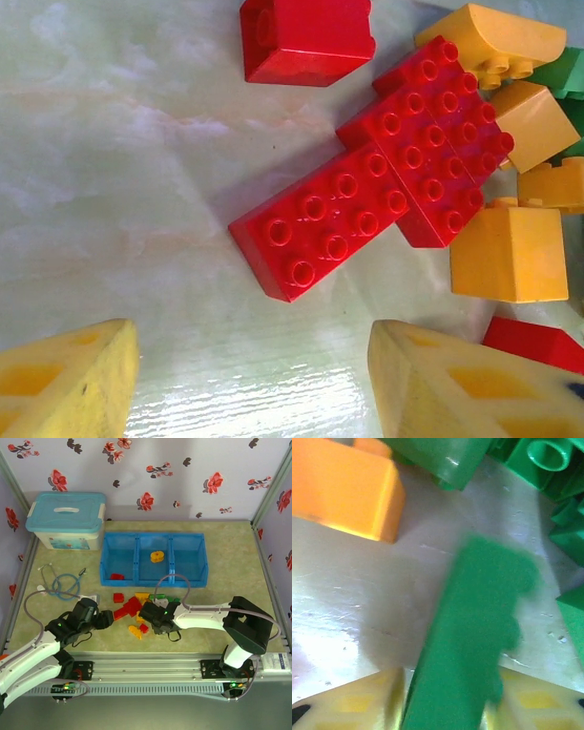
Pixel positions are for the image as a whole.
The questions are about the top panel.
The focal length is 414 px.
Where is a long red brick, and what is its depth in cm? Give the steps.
Location: (326, 228)
Endpoints: (252, 269), (390, 168)
Apparent size = √((390 − 252)² + (269 − 168)²) = 171 px
Actual size ≈ 6.6 cm
Depth = focal length × actual size ÷ apparent size = 414 × 6.6 ÷ 171 = 16.0 cm
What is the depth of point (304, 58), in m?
0.144
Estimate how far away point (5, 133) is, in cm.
13.1
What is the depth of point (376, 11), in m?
0.195
